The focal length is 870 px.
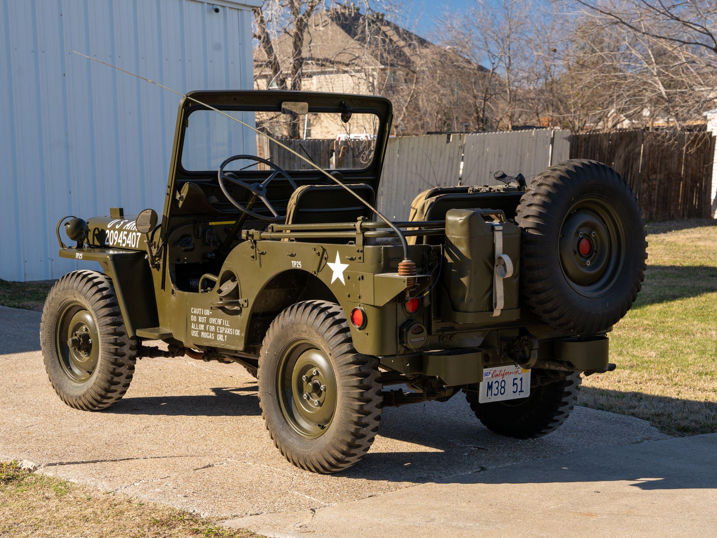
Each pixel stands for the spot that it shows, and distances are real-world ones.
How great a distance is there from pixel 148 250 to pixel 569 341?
278cm

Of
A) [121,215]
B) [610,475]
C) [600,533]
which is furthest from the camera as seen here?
[121,215]

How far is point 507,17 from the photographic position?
102ft

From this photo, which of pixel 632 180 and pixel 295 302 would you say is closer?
pixel 295 302

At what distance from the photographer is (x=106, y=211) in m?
13.3

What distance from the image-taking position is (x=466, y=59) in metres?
33.0

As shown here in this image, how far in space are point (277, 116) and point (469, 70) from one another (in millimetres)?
14667

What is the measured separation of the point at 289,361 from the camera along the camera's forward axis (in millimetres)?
4777

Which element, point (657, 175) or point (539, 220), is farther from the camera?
point (657, 175)

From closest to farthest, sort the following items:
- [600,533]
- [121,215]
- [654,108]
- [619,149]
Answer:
[600,533], [121,215], [654,108], [619,149]

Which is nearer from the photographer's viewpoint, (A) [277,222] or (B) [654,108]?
(A) [277,222]

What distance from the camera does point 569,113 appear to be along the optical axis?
28374mm

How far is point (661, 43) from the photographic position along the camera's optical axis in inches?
514

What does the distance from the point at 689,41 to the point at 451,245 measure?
10.3 metres

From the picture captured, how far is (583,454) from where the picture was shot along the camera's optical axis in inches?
202

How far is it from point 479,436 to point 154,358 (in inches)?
143

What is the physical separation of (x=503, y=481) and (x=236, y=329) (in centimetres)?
172

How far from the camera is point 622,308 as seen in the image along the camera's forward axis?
183 inches

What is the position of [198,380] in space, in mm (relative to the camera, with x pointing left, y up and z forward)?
(1274, -889, 6977)

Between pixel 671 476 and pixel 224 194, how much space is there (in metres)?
3.06

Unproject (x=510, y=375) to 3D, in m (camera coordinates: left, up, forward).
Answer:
(-0.81, -0.57, 4.65)

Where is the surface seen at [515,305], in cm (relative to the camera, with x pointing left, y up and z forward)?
(-78, -18, 436)

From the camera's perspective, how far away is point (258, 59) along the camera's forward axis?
25810 millimetres
